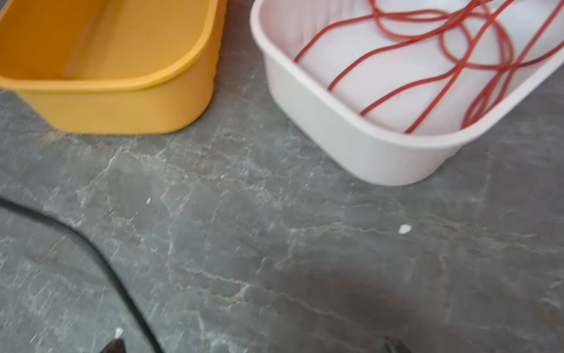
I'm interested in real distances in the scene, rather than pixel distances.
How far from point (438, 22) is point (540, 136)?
0.396 ft

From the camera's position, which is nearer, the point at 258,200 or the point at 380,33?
the point at 258,200

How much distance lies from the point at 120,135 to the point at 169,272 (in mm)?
117

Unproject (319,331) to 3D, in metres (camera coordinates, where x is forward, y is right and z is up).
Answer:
(0.185, 0.020, -0.080)

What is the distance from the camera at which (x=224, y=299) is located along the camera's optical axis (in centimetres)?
19.2

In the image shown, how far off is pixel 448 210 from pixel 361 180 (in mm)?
55

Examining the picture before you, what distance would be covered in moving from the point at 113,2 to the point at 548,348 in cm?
43.0

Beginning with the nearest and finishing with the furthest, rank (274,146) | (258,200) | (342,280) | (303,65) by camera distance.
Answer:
(342,280)
(258,200)
(274,146)
(303,65)

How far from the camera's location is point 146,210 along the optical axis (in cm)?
21.9

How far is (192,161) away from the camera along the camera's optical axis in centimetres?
23.8

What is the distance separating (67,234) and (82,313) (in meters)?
0.054

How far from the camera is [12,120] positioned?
0.257 metres

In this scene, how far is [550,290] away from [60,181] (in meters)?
0.320

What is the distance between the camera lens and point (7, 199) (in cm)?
22.2

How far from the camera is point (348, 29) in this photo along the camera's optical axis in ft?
0.972

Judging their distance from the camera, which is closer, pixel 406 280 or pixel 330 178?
pixel 406 280

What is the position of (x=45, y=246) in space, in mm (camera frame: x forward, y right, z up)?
(206, -161, -44)

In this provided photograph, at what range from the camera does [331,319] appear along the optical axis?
0.619 feet

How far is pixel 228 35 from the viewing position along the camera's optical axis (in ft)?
1.002

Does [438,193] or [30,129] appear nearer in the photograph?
[438,193]

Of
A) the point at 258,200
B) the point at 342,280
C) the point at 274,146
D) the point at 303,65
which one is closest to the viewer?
the point at 342,280

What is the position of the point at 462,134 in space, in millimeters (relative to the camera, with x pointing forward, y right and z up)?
(168, 86, 19)

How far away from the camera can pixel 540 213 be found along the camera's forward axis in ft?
0.728
